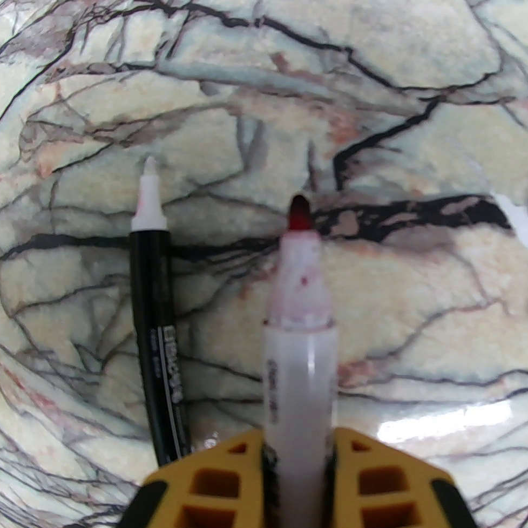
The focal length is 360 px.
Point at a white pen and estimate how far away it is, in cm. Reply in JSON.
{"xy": [300, 356], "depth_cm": 6.4}
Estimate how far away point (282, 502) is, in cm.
6.6
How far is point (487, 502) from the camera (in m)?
0.12
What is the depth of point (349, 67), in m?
0.12
